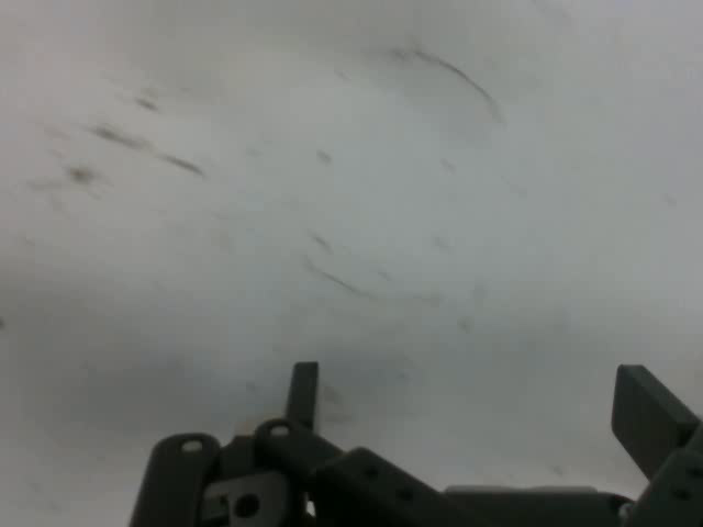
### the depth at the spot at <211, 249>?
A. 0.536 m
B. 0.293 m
B. 0.293 m

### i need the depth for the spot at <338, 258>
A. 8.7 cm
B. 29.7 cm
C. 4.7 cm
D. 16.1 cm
B. 29.7 cm

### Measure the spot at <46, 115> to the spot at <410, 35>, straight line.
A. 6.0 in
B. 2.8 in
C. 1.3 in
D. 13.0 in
A. 6.0 in

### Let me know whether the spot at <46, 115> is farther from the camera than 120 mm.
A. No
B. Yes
B. Yes

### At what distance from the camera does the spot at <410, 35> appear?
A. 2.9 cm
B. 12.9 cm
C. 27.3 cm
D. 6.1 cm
C. 27.3 cm

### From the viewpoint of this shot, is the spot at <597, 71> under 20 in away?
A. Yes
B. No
A. Yes

